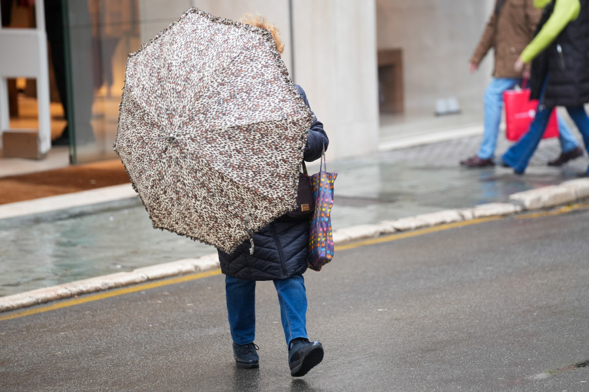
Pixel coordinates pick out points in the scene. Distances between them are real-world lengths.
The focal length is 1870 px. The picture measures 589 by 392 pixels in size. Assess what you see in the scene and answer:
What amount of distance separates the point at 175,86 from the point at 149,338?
2.78m

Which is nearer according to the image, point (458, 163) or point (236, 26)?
point (236, 26)

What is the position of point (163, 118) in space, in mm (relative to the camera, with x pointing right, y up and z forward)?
(-568, 336, 8117)

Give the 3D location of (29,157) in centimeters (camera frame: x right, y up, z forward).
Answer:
(-355, 51, 2511)

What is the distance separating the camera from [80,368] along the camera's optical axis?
31.4 ft

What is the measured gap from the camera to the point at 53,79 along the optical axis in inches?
1131

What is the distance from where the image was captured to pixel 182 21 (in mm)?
8359

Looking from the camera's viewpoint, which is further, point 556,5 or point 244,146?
point 556,5

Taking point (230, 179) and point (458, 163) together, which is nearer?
point (230, 179)

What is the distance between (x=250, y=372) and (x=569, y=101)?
10509mm

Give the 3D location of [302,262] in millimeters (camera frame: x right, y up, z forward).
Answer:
(38, -310, 8750)

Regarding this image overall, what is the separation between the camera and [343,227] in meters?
16.0

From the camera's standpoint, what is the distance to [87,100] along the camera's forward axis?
79.1ft

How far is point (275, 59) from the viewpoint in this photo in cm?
807

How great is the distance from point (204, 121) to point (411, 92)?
2166cm

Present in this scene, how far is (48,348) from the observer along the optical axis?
33.8 ft

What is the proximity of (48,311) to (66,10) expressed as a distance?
11.8 m

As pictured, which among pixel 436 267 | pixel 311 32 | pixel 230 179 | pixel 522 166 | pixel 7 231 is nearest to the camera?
pixel 230 179

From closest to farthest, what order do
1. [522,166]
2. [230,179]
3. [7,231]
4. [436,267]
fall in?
[230,179], [436,267], [7,231], [522,166]

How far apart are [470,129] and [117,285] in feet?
57.5

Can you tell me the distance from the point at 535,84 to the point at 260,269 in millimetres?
11620

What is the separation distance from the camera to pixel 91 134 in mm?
24172

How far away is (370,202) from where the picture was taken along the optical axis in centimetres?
1820
